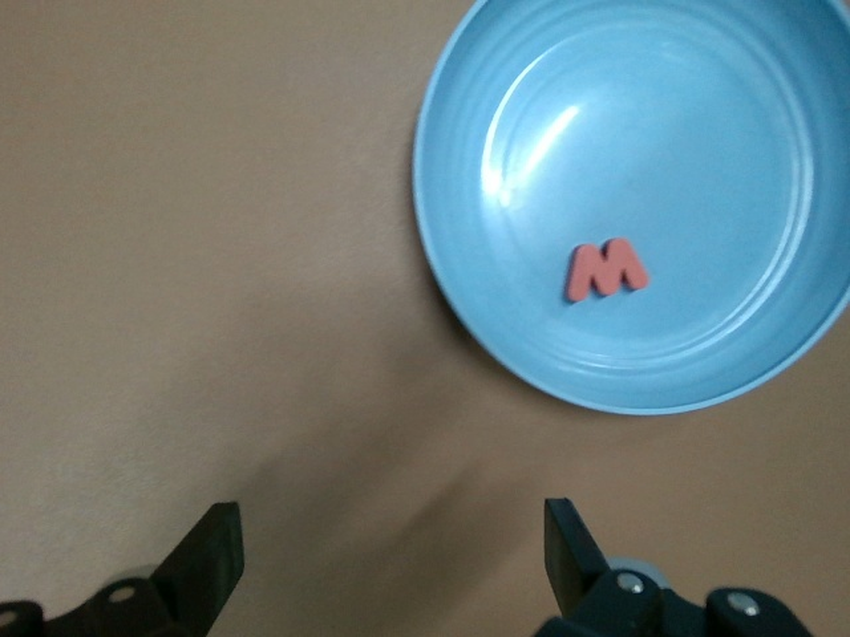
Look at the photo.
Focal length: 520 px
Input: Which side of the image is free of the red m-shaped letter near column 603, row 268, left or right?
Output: left
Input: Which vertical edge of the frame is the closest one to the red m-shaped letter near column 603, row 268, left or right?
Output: right
